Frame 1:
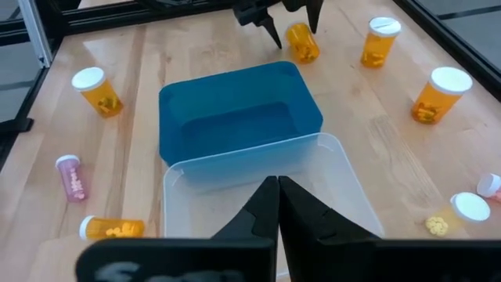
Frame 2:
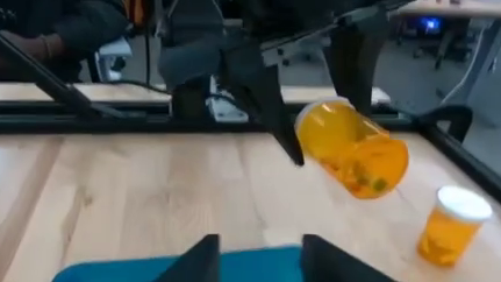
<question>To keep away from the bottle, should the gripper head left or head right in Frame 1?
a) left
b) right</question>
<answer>b)</answer>
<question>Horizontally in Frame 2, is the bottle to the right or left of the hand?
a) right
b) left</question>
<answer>a)</answer>
